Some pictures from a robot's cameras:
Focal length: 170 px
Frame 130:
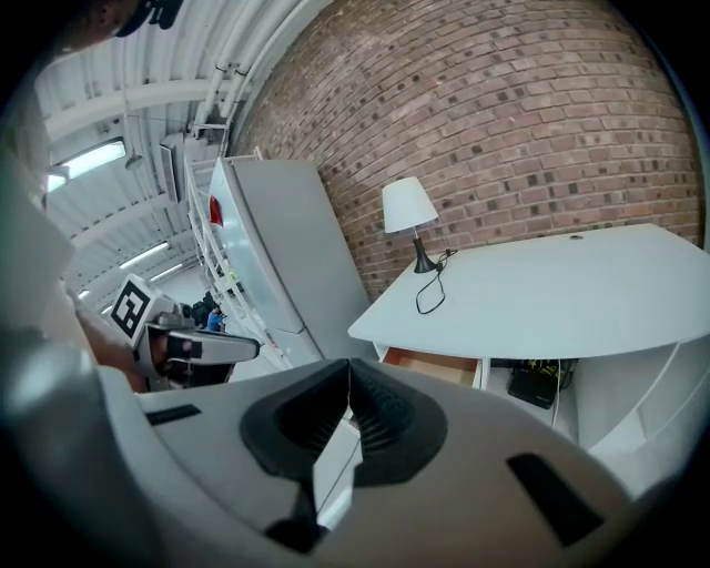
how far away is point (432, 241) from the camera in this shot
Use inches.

31.1 inches

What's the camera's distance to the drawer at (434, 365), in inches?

19.5 inches

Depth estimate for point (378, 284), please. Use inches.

44.5 inches

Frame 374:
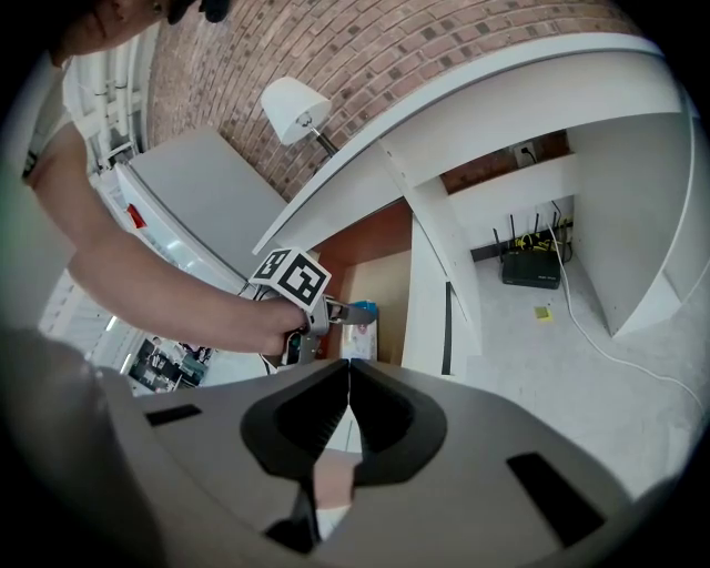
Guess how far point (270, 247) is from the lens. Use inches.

30.2 inches

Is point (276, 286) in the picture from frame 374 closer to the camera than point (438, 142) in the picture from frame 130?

yes

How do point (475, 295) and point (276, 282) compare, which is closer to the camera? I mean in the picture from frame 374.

point (276, 282)

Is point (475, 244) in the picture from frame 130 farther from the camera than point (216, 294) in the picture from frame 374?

yes

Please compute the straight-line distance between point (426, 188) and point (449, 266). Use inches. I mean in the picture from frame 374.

6.1 inches

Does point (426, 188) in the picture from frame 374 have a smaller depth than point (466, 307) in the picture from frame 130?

yes

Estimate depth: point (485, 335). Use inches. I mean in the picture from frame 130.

10.3 inches

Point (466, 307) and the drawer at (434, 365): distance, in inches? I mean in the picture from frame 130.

10.2 inches

